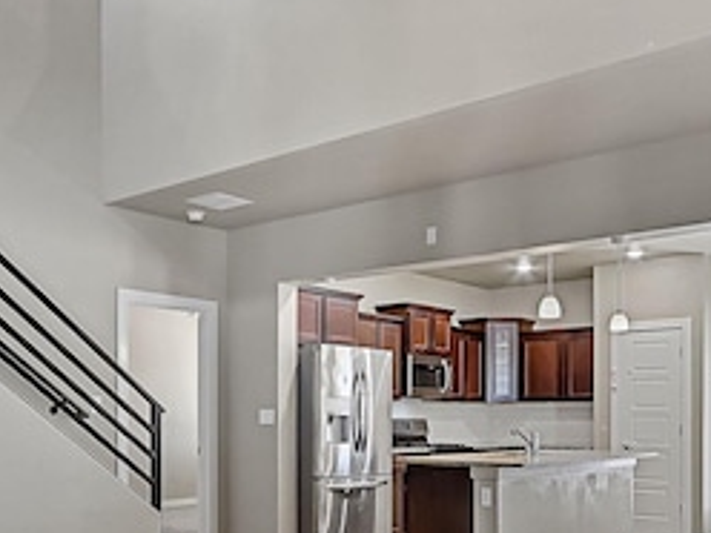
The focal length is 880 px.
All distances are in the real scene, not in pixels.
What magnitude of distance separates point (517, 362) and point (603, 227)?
5.07 meters

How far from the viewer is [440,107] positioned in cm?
445

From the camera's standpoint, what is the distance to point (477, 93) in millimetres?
4313

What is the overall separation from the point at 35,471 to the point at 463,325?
19.9 feet

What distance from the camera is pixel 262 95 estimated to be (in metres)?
5.25

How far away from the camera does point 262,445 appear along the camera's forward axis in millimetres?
6782

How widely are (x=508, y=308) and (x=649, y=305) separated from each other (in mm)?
2384

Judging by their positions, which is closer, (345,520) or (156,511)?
(156,511)

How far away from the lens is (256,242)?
7106 millimetres

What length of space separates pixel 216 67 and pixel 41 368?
2.21 meters

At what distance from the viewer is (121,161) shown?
20.2 ft

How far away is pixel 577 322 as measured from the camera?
10.0 metres

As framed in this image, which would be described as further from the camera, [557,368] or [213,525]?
[557,368]

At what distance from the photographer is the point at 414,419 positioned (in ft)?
30.9

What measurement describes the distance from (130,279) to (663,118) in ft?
12.3

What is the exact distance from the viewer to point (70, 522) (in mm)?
4735

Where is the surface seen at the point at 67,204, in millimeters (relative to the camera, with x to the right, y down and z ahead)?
(-1936, -381, 6089)

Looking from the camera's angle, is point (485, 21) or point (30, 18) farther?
point (30, 18)

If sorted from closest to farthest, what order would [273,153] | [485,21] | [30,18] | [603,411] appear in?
[485,21], [273,153], [30,18], [603,411]

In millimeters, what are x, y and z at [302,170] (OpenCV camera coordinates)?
(-319, -550, 5503)

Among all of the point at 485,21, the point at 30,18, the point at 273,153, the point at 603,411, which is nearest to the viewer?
the point at 485,21

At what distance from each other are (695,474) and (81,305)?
584 centimetres

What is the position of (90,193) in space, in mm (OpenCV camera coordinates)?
(-1821, -467, 6233)
